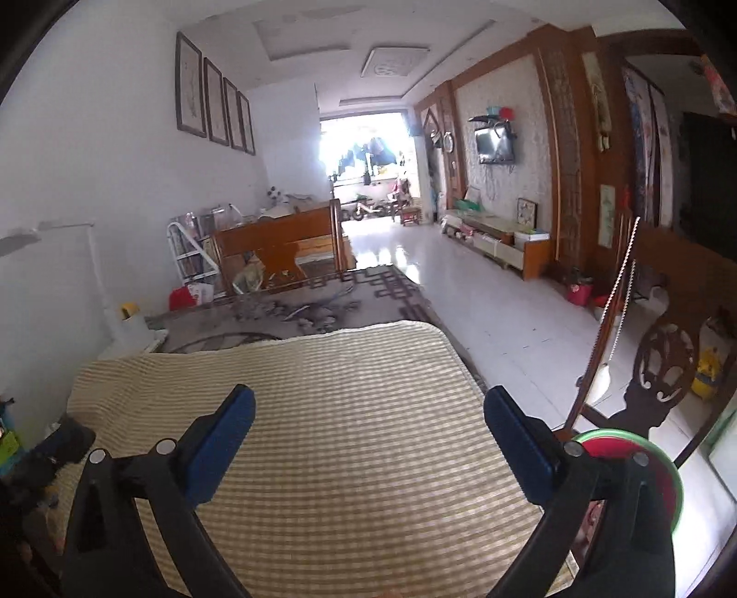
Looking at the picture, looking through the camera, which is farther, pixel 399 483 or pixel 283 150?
pixel 283 150

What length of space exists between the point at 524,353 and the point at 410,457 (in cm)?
149.9

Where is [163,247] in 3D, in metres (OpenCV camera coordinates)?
(-0.902, -0.274, 0.980)

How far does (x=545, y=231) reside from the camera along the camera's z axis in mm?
2313

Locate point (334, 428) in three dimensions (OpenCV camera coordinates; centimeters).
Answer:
(-4.2, 14.2, 32.0)

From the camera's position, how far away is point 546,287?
2148 millimetres

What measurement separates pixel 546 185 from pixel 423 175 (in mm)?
2978

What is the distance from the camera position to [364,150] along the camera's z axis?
186.88 inches

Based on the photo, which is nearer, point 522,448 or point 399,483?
point 522,448

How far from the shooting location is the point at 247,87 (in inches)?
89.73

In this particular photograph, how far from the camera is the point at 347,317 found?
0.571 metres

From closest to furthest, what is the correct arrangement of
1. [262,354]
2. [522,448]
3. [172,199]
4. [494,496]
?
[522,448]
[494,496]
[262,354]
[172,199]

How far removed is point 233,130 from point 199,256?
1725mm

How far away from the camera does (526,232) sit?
234.6cm

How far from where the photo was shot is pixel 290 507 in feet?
0.738

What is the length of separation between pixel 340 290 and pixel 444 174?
4331 millimetres

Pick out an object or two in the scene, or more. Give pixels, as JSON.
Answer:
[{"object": "carved wooden chair", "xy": [658, 368]}]

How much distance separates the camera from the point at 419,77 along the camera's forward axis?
3034 mm
